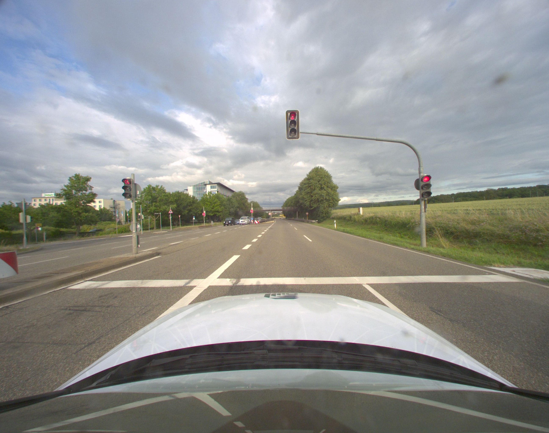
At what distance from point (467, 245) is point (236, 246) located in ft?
38.8

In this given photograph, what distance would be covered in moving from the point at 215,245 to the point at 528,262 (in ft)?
40.5

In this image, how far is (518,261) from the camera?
258 inches

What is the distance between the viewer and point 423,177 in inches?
389

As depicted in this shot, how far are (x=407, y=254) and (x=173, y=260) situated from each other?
28.7ft

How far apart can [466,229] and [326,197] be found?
35.3m

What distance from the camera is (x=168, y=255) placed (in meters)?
8.63

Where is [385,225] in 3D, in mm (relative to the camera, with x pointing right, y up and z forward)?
(10644, -997, 20371)

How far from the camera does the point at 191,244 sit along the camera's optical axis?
40.7 feet

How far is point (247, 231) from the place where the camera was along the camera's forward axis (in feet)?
74.3

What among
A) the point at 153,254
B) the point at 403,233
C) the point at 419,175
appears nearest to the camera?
the point at 153,254

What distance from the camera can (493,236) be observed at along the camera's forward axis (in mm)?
9689

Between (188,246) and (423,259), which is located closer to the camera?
(423,259)

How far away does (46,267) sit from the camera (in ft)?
24.0

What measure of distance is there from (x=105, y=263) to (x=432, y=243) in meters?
14.0

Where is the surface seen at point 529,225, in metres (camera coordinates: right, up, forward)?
(10.66, -0.41, 8.71)

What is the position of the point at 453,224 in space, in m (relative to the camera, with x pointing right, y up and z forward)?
(10.30, -0.51, 12.09)

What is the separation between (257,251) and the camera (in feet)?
29.4

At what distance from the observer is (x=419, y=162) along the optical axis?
10.2m

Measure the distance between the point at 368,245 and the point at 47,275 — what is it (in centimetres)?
1186

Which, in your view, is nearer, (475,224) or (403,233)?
(475,224)

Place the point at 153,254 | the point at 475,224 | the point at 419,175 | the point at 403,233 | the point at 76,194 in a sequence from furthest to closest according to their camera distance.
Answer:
the point at 76,194
the point at 403,233
the point at 475,224
the point at 419,175
the point at 153,254

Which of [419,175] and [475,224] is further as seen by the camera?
[475,224]
